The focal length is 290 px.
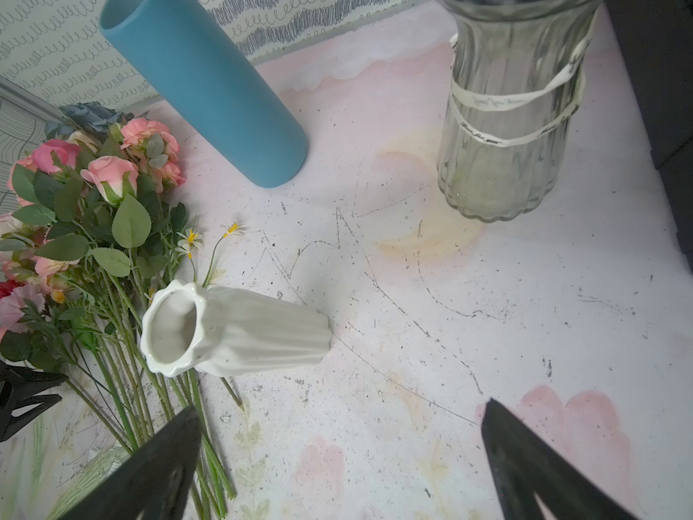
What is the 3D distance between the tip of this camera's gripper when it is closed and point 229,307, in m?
0.11

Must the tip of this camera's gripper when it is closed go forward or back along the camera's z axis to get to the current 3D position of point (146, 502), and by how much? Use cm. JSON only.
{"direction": "back", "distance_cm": 2.7}

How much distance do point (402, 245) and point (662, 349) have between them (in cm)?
21.5

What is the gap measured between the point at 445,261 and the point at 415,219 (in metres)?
0.05

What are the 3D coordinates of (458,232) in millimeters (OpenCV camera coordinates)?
(115, -27, 302)

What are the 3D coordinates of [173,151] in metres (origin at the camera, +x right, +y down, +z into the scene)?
(-0.275, -0.161, 0.450)

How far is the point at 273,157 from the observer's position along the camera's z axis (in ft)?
1.14

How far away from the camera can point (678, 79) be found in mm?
217

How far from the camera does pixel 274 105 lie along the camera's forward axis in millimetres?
321

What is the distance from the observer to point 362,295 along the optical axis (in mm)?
321

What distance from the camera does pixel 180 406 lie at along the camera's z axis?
0.37 meters

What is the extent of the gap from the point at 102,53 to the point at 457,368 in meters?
0.74

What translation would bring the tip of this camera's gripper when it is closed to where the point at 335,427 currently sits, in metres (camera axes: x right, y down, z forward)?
(-0.009, 0.108, 0.200)

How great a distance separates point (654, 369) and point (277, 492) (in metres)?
0.34

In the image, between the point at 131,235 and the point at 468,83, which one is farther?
the point at 131,235

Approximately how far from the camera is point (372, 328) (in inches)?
12.14

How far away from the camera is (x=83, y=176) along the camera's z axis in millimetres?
377

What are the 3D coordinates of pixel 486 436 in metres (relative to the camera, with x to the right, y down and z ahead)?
(0.045, 0.053, 0.097)

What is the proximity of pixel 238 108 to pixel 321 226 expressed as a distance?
0.486ft

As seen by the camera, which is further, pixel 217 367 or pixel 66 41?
pixel 66 41

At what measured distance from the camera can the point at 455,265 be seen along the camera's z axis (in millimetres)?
295

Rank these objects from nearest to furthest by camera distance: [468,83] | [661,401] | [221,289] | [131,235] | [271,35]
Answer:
1. [468,83]
2. [221,289]
3. [661,401]
4. [131,235]
5. [271,35]

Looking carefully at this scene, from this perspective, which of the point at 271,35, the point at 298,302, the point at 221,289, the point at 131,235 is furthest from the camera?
the point at 271,35

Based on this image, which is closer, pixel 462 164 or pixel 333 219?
pixel 462 164

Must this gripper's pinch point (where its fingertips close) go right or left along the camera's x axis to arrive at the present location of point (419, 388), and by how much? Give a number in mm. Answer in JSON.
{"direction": "right", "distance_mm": 71}

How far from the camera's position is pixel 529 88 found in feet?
0.51

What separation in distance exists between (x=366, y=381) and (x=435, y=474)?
0.299 ft
